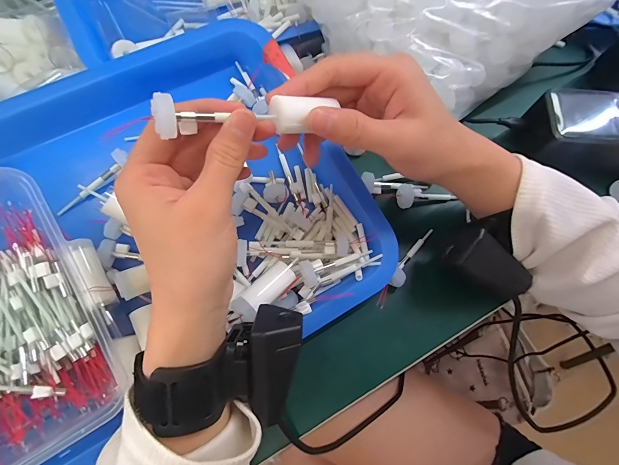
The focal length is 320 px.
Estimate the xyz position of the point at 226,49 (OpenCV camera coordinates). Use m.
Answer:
(-0.075, -0.166, 0.294)

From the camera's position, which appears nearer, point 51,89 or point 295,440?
point 295,440

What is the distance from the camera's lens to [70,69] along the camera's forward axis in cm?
28.8

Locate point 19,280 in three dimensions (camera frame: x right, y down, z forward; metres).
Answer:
(-0.181, 0.030, 0.202)

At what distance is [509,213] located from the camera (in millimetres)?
221

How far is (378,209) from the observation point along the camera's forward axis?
0.849 feet

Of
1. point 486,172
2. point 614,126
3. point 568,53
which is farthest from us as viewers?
point 568,53

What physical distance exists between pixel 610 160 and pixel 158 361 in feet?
1.272

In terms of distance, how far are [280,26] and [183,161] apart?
0.674 ft

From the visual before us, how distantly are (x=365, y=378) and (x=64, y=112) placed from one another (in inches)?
12.91

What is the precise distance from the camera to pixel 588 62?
0.349 metres

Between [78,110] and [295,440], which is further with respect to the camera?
[78,110]

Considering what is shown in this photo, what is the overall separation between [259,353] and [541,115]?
0.301 m

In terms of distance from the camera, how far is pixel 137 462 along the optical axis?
0.521 ft

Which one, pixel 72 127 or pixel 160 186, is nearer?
pixel 160 186

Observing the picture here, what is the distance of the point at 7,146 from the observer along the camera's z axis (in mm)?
262

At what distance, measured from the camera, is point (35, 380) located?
0.198 m

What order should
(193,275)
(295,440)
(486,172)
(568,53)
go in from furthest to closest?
(568,53)
(295,440)
(486,172)
(193,275)

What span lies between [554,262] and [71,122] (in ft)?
1.331

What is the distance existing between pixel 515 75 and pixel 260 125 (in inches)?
10.43

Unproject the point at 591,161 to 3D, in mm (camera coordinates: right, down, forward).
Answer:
(249, -62, 286)

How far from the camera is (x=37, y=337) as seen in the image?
195 mm

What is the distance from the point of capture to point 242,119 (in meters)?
0.167
